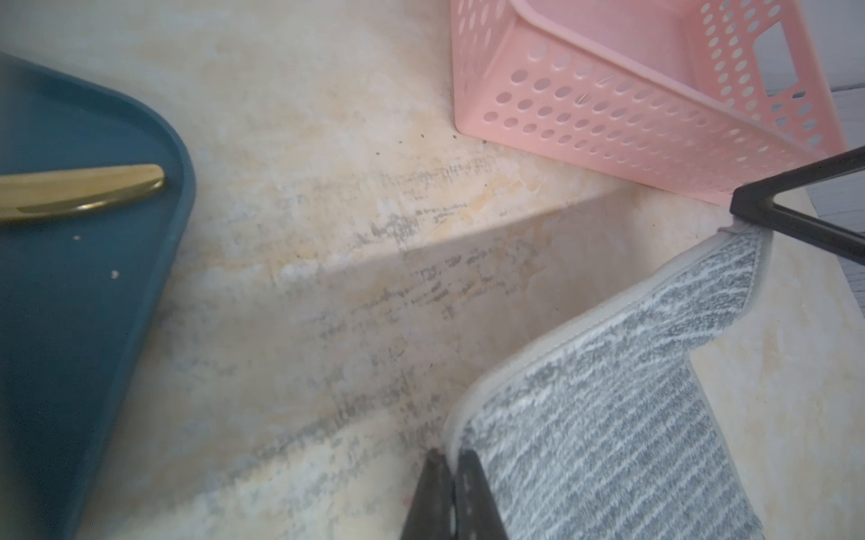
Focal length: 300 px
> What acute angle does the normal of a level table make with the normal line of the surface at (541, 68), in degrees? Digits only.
84
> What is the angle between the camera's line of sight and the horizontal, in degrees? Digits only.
64
